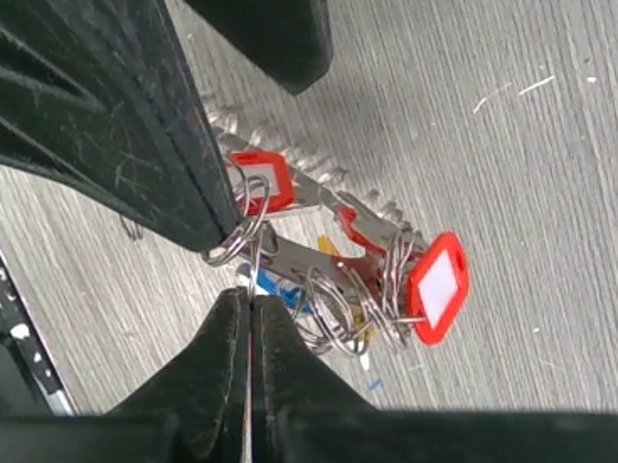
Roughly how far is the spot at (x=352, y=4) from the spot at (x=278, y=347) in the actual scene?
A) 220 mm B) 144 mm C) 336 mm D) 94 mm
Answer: A
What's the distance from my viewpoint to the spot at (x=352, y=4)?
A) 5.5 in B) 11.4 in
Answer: B
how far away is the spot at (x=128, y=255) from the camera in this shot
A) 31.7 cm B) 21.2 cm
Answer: A
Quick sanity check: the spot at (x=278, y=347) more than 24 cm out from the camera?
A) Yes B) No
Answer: B
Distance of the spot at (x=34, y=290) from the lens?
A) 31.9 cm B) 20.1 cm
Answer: A
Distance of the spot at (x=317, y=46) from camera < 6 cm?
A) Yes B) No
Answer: B
